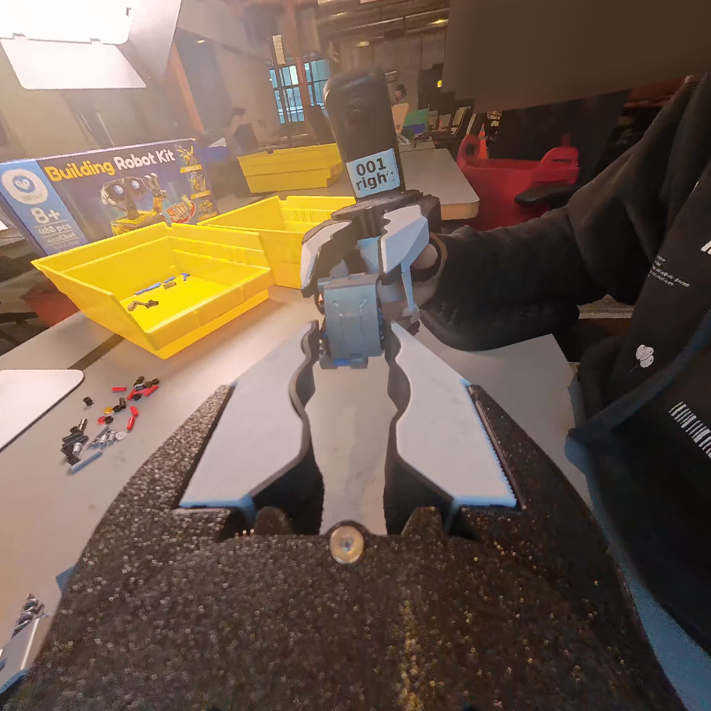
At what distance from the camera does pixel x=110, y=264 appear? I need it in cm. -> That's 52.1 centimeters.
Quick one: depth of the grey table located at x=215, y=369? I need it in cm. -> I'd estimate 36.5 centimeters.
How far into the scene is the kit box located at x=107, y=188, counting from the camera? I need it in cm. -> It's 51.2 centimeters away.
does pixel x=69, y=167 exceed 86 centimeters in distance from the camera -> No.
